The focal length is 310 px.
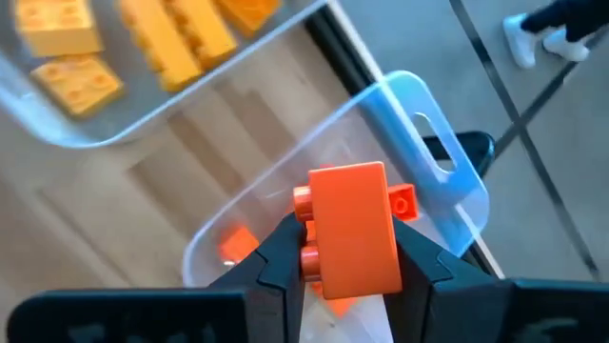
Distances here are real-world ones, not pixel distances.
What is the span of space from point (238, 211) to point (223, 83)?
10.2 cm

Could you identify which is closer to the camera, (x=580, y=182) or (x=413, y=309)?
(x=413, y=309)

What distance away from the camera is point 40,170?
0.195 meters

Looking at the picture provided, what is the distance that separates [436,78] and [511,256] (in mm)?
1012

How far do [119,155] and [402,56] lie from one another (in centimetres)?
136.3

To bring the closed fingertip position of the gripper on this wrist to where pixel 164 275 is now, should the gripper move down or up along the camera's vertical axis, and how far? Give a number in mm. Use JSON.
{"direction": "down", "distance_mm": 57}

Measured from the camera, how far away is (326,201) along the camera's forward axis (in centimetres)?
8.2

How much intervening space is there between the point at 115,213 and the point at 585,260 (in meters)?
2.533

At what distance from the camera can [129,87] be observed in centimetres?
21.6

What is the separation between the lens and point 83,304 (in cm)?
3.5

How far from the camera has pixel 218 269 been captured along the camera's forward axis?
23.8 cm

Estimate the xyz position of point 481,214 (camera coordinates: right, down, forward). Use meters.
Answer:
(0.143, 0.035, 0.255)

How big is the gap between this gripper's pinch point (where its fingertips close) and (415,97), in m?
0.150

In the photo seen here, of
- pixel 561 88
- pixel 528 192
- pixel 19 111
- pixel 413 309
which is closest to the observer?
pixel 413 309

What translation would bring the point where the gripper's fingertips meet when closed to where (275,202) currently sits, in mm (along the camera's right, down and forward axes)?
(-39, 6, 148)

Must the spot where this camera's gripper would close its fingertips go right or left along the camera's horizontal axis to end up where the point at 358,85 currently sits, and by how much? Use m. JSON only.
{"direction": "right", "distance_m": 0.031}

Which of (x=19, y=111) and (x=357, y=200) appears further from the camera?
(x=19, y=111)

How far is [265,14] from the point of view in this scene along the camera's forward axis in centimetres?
22.7

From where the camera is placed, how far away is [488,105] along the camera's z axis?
1.567 m

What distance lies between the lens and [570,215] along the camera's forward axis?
183.3 cm

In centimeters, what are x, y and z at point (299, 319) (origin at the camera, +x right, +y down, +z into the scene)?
(-0.3, 4.1, 8.6)

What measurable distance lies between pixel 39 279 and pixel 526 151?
2.023 meters

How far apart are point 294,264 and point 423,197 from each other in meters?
0.261

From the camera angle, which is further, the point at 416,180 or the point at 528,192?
the point at 528,192

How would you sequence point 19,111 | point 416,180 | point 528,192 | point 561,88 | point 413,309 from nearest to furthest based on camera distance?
point 413,309 → point 19,111 → point 416,180 → point 528,192 → point 561,88

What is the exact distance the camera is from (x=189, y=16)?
0.644 feet

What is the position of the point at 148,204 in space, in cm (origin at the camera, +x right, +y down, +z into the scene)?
(-11.6, 2.3, 22.0)
